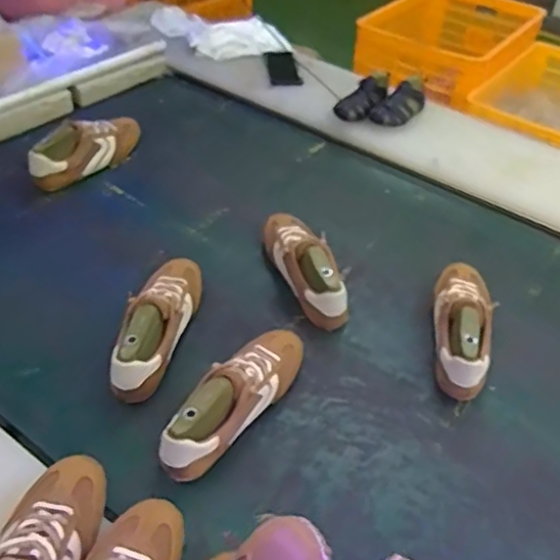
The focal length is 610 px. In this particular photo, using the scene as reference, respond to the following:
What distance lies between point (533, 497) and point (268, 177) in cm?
73.8

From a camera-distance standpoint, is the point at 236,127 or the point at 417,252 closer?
the point at 417,252

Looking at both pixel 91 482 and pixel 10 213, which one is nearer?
pixel 91 482

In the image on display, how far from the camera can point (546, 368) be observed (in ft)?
2.984

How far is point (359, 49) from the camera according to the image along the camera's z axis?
6.127 feet

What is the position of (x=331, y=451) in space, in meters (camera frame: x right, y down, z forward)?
(0.065, 0.215, 0.768)

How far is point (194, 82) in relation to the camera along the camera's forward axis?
1.456 m

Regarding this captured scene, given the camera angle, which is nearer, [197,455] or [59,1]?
[197,455]

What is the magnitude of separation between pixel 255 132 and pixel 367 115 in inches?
9.65

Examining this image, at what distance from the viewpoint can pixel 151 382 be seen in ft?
2.613

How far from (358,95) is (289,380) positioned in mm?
720

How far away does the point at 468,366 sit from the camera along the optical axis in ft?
2.628

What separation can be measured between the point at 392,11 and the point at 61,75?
3.585 ft

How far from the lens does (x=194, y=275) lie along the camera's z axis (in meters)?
0.933

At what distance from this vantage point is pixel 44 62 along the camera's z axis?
1316mm

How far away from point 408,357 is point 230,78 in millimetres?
885

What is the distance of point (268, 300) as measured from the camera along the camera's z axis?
0.949 m

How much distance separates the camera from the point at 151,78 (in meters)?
1.458

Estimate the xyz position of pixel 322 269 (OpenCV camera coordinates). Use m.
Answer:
(0.063, -0.016, 0.891)

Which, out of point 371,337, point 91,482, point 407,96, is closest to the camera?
point 91,482

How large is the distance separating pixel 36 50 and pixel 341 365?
3.191 feet

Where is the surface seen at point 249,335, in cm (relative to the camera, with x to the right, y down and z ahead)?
(-4.4, 8.1, 89.8)

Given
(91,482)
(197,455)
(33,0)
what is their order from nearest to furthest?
1. (91,482)
2. (197,455)
3. (33,0)
